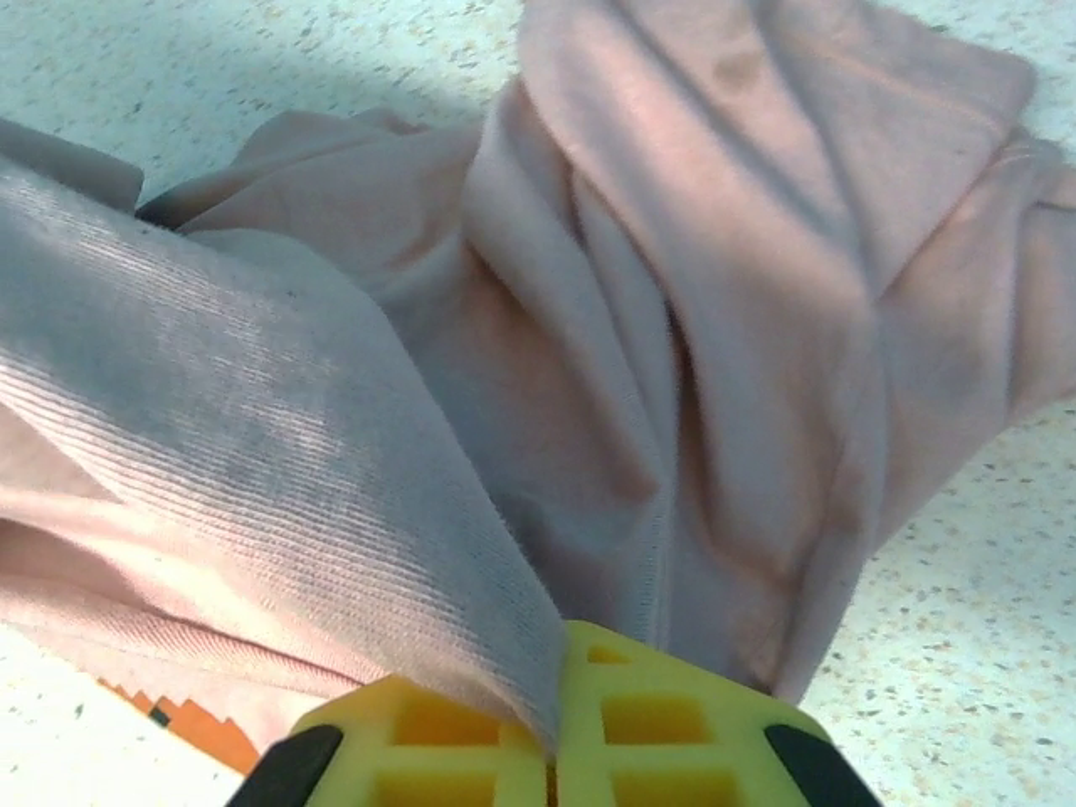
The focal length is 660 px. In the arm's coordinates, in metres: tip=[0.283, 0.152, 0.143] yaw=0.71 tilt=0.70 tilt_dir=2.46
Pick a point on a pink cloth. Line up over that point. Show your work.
Pink cloth: at (791, 315)
Going straight down, the gripper lands at: (594, 615)
Gap right in the picture ~ 0.056 m
Gap up in the picture ~ 0.079 m
Picture right, in the arm's axes = (cos(yaw), sin(yaw)) = (cos(0.71), sin(0.71)) = (0.758, 0.652)
Picture up, in the arm's axes = (-sin(yaw), cos(yaw)) = (-0.652, 0.758)
Move = gap right * picture right + gap up * picture up = 0.056 * (0.758, 0.652) + 0.079 * (-0.652, 0.758) = (-0.009, 0.096) m
Target = tip + move = (0.283, 0.152) + (-0.009, 0.096) = (0.274, 0.248) m
Length of the move = sqrt((-0.009)**2 + 0.096**2) = 0.096 m
Lined up before moving (within 0.02 m)? 0.096 >= 0.02, so no
